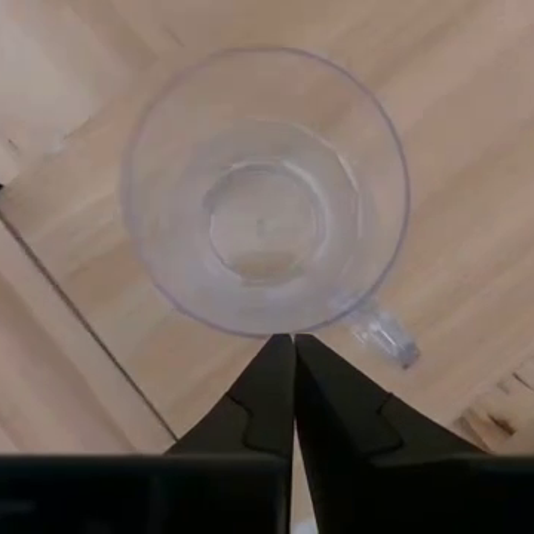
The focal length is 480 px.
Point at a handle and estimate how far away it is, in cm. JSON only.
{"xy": [377, 328], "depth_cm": 21.6}
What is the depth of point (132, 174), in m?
0.217
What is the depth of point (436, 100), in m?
0.220
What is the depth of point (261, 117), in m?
0.219
